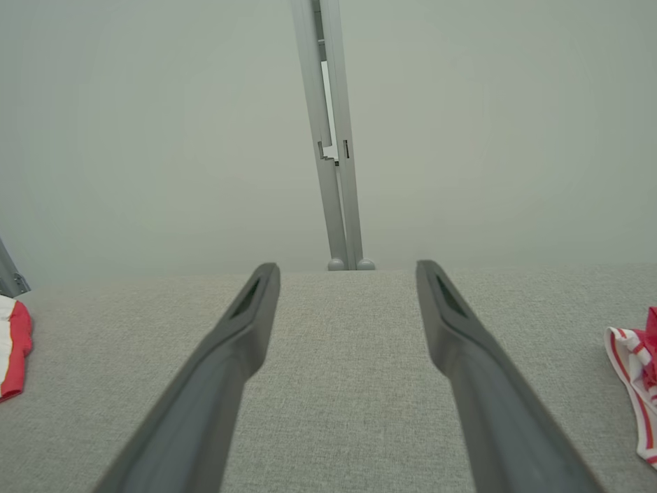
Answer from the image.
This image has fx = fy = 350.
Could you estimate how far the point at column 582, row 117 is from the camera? 59.1cm.
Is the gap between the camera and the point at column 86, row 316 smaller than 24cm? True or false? False.
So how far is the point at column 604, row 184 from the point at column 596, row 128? 10.8cm.
